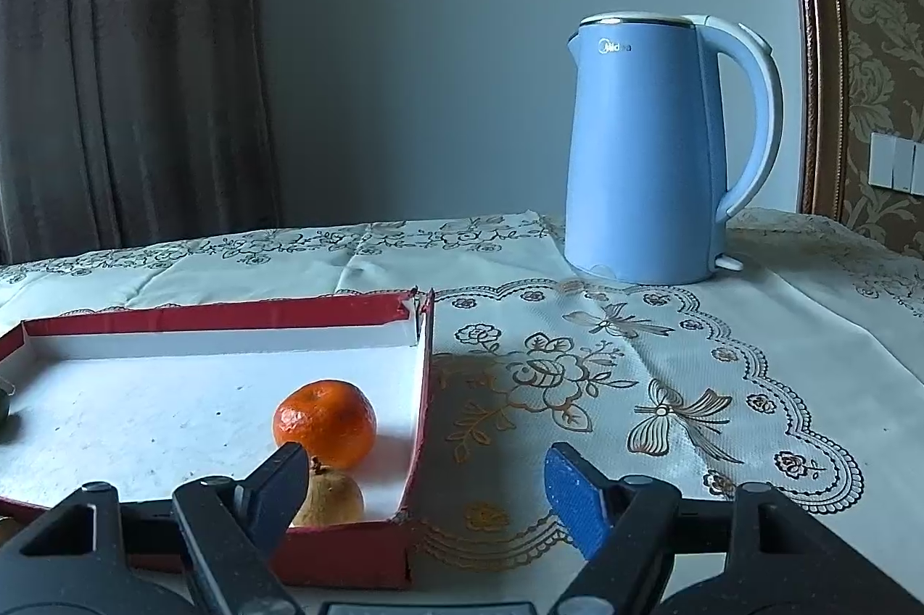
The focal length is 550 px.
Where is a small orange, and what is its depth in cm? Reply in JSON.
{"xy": [329, 417], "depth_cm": 22.1}
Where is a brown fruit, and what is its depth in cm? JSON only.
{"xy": [333, 499], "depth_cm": 18.4}
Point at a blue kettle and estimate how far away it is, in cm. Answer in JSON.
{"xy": [651, 205], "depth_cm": 40.7}
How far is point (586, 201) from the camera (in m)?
0.45
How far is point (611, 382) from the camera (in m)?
0.28
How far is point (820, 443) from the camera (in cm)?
21.4
